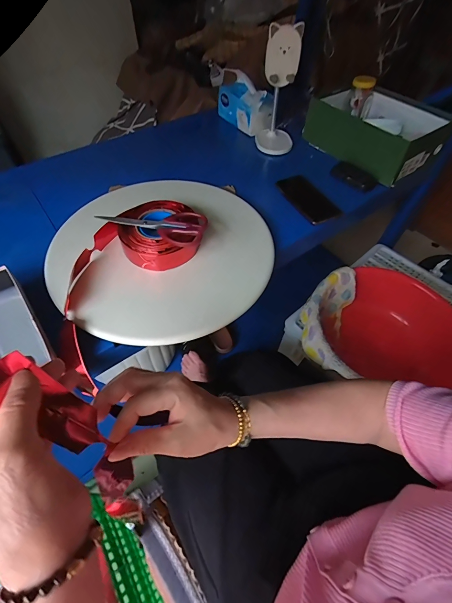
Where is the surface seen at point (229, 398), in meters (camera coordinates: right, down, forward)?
(0.003, 0.098, 0.305)

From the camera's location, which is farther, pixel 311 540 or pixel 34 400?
pixel 311 540

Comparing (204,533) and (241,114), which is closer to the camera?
(204,533)

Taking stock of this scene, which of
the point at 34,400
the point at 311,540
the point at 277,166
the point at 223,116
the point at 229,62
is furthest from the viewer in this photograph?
the point at 229,62

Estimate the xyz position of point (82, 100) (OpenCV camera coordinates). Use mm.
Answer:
(-668, -935, 1397)

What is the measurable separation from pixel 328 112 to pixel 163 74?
869 millimetres

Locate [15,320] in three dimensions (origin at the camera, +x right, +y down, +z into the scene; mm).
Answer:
(-333, 30, 473)

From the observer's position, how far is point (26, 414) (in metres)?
0.18

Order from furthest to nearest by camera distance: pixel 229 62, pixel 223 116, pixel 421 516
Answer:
pixel 229 62
pixel 223 116
pixel 421 516

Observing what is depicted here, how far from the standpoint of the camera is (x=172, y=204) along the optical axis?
57.9 centimetres

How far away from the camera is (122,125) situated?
137.6 centimetres

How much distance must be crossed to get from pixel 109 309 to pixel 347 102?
0.92 meters

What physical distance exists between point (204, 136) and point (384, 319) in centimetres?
84.8

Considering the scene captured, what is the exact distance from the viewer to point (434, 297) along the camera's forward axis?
0.69 metres

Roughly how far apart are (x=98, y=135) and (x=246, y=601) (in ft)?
5.53

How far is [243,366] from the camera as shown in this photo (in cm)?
60.0

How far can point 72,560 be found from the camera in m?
0.17

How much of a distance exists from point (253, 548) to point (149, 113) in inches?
56.41

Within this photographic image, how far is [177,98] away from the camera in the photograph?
1.24m

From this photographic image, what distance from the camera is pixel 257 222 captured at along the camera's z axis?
599mm

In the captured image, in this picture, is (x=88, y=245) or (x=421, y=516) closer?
(x=421, y=516)

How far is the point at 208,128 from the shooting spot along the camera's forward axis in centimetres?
103.1

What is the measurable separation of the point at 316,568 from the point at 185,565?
246mm
